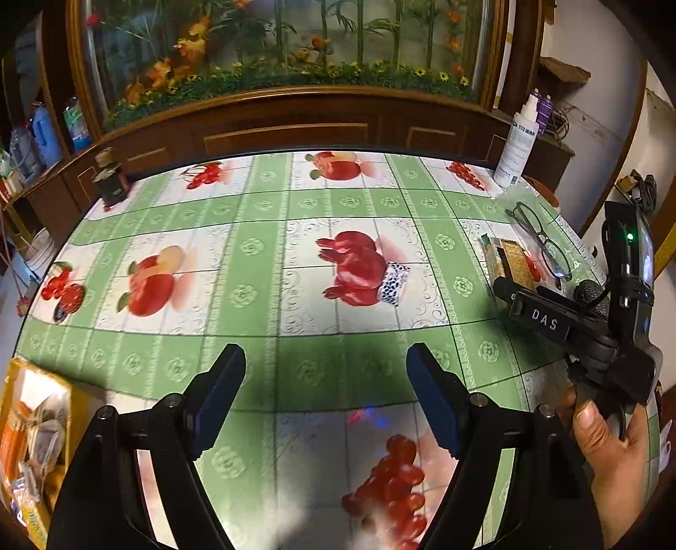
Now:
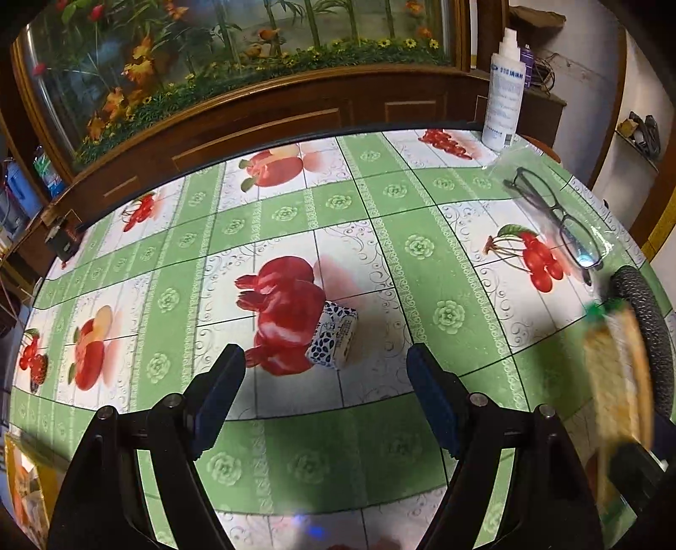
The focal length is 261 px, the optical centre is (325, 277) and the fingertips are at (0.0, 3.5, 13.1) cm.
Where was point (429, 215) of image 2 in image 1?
[451, 224]
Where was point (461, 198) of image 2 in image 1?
[474, 217]
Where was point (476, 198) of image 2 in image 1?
[484, 218]
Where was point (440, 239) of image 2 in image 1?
[458, 240]
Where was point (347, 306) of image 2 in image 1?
[404, 266]
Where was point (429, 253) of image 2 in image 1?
[451, 247]
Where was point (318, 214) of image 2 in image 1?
[375, 208]
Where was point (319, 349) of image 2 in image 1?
[389, 287]
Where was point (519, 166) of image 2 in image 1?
[518, 200]
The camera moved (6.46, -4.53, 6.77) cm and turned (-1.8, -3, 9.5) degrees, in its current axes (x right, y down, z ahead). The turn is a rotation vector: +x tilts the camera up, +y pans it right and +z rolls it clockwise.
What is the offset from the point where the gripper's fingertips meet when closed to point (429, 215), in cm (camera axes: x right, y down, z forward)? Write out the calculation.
In image 1: (451, 224)
Lens distortion: too large to triangulate
Depth ≈ 20.0 cm
Right of the camera ≈ 8.6 cm
Down from the camera ≈ -5.1 cm
From the fingertips = (right, down, depth) - fingertips = (8.6, -5.1, 20.0) - (0.0, 3.5, 13.1) = (8.6, -8.6, 6.9) cm
Between the fingers? no
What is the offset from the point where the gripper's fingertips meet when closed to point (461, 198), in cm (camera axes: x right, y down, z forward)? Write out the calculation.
In image 1: (474, 217)
Lens distortion: too large to triangulate
Depth ≈ 20.8 cm
Right of the camera ≈ 12.5 cm
Down from the camera ≈ -7.2 cm
From the fingertips = (right, down, depth) - fingertips = (12.5, -7.2, 20.8) - (0.0, 3.5, 13.1) = (12.5, -10.7, 7.7) cm
Between the fingers? no
